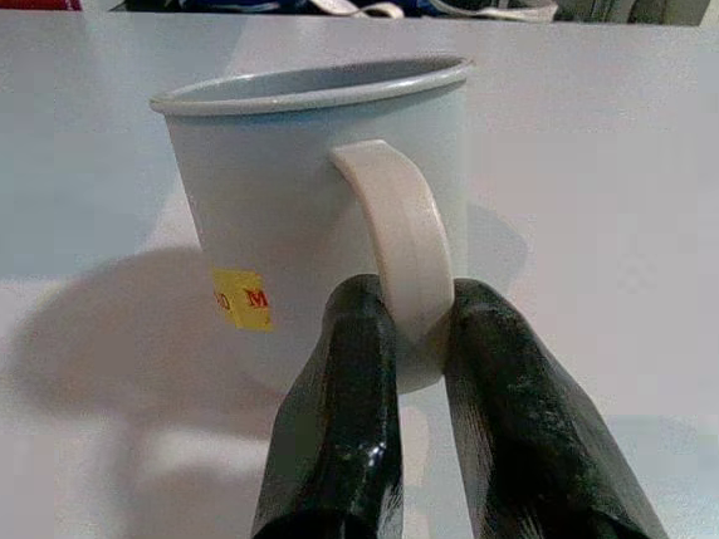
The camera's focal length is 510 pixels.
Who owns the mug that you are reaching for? I can't tell from the photo who owns the mug.
The pale handle at pixel <402, 241> to the spot at pixel <182, 419>, how far, in cm? Roughly is fine. Don't use digits. ten centimetres
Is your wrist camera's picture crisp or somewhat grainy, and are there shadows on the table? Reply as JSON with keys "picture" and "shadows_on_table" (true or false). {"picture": "somewhat grainy", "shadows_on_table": true}
Give me the depth of the spot at pixel <280, 337>. (Unit: cm) Roughly is fine. Don't use digits. thirteen centimetres
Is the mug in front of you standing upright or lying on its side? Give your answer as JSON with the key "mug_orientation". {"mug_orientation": "upright"}
